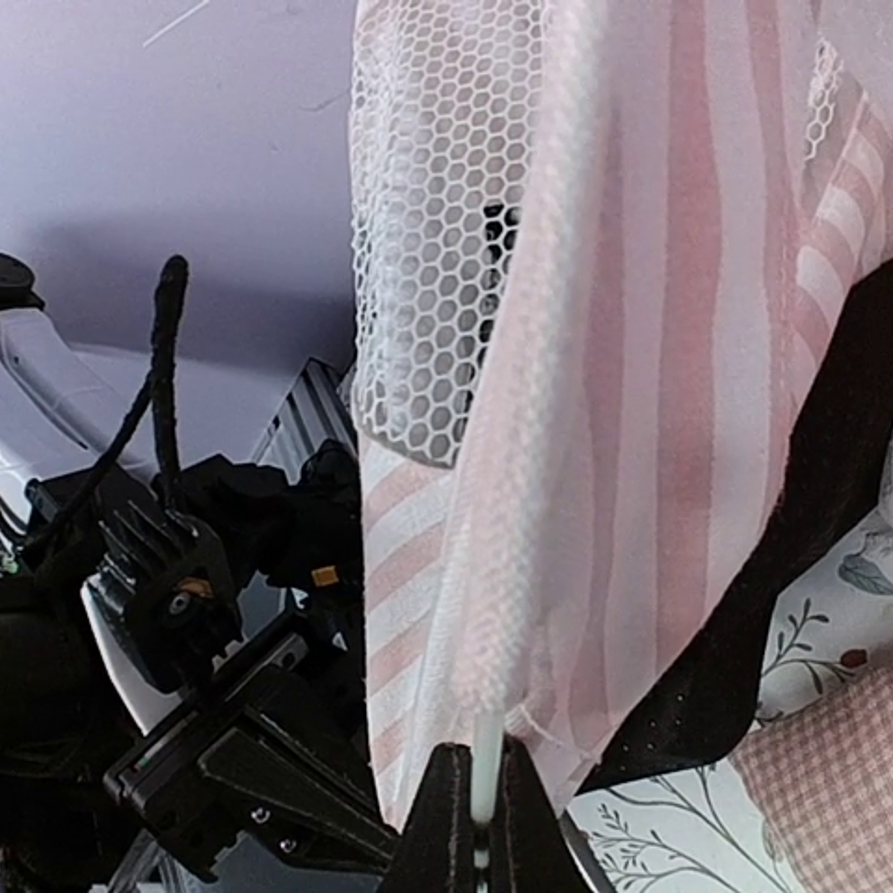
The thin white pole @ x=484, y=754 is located 19mm from the end effector's fingertips.
